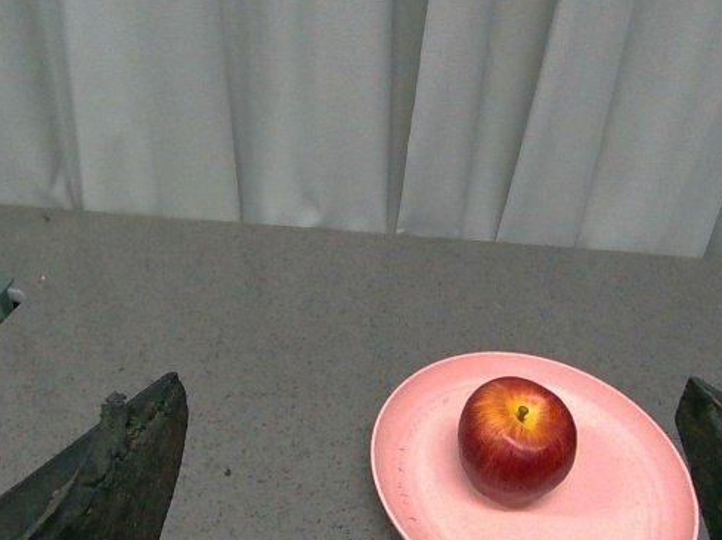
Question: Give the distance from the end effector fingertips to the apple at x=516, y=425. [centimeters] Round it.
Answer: Looks like 30cm.

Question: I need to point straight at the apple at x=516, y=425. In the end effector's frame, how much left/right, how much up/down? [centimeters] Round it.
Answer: You'd move 8cm to the right and 20cm down.

